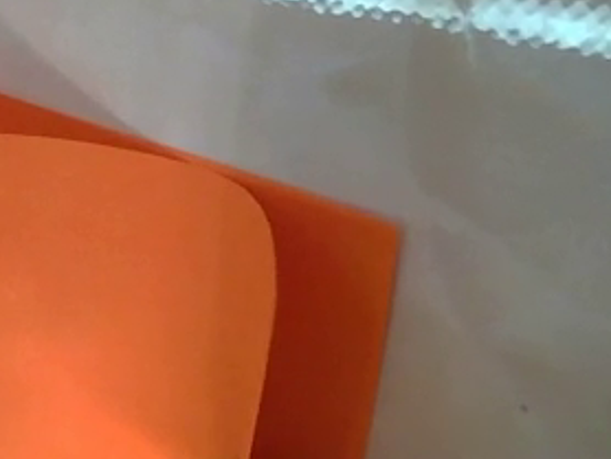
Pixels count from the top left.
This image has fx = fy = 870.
the surface at (205,370) camera range	9.2 cm
farther from camera (the surface at (3,231) vs the surface at (552,91))	The surface at (3,231)
camera depth of the surface at (423,148)	7.6 cm
